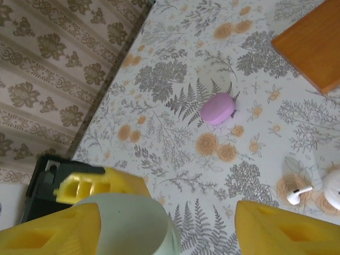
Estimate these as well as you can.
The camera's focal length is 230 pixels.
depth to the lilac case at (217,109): 37.7 cm
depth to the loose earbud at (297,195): 28.5 cm
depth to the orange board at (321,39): 32.9 cm
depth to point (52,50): 57.8 cm
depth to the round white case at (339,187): 25.6 cm
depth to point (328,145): 29.4 cm
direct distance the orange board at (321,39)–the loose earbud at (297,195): 22.5 cm
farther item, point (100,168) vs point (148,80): Point (148,80)
